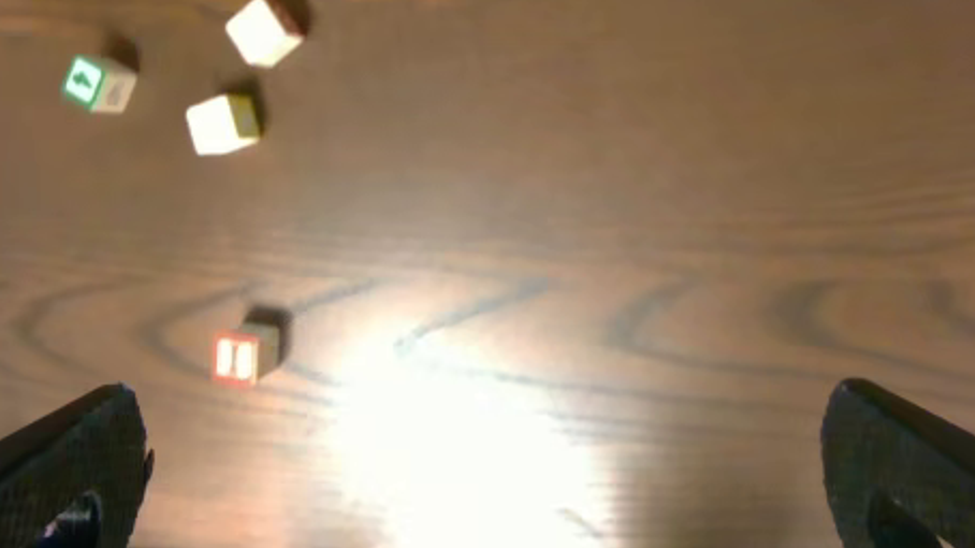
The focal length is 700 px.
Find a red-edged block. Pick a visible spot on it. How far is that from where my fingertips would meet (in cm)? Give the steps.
Where the fingertips would meet: pixel (470, 436), depth ~ 9.5 cm
Red-edged block: pixel (248, 347), depth ~ 44.5 cm
Forward = object depth - fingertip depth = 44.5 - 9.5 = 35.0 cm
Right of the fingertips ~ -14.3 cm
Down from the fingertips ~ 7.2 cm
Distance = sqrt(forward**2 + right**2 + down**2) = sqrt(35.0**2 + (-14.3)**2 + 7.2**2) = 38.5 cm
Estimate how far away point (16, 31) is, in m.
0.52
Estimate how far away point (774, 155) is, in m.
0.39
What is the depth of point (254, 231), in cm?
47.5
